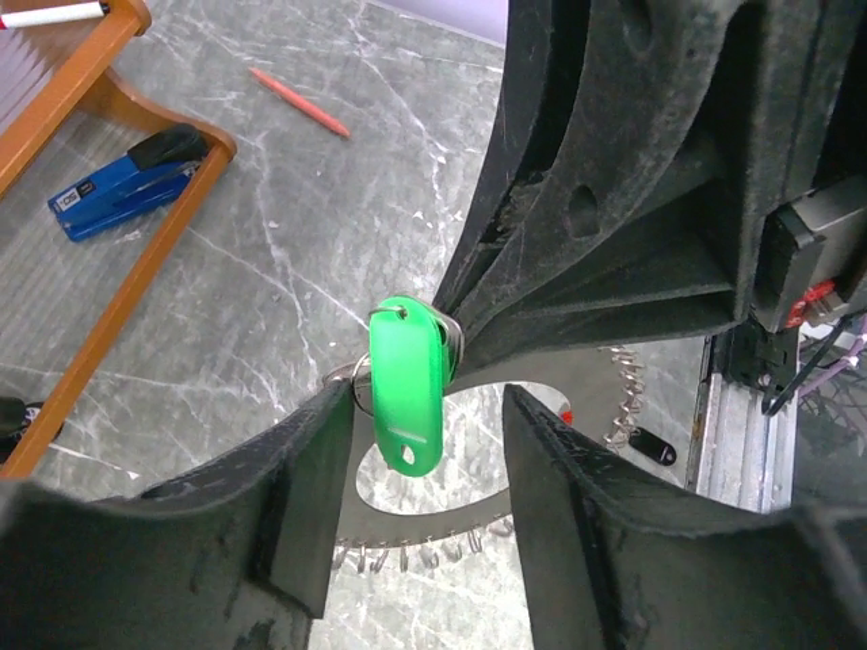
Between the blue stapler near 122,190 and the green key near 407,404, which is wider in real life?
the blue stapler

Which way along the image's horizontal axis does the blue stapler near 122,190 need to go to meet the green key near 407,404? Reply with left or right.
right

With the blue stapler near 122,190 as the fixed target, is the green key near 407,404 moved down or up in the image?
up

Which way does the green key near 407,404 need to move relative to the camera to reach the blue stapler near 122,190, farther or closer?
farther

